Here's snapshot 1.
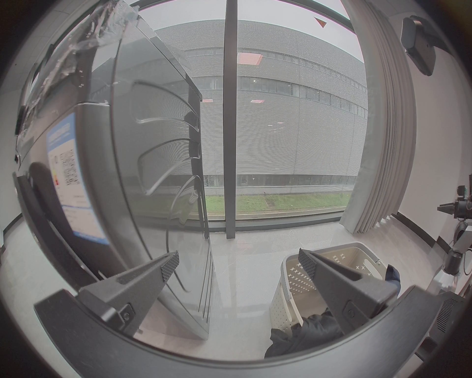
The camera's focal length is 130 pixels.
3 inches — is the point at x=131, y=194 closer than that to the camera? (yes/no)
No
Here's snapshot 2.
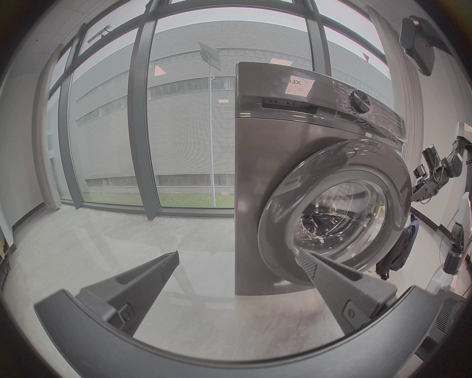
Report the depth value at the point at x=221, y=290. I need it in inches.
20.6 inches
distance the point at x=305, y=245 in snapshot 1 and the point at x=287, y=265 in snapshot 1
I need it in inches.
21.6 inches
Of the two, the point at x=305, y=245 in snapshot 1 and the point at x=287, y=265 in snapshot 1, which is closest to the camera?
The point at x=287, y=265 in snapshot 1
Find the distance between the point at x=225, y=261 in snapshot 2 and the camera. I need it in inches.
27.1 inches
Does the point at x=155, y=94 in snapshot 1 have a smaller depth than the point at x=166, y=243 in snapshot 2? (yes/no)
Yes
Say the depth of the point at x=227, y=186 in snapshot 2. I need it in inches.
42.6 inches
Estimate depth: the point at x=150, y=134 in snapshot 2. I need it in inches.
35.7 inches
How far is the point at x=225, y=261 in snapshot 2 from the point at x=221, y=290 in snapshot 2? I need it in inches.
7.1 inches
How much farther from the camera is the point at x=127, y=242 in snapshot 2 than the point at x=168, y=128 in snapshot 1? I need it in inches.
22.6 inches
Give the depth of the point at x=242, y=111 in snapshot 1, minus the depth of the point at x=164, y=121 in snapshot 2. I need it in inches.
-5.7 inches
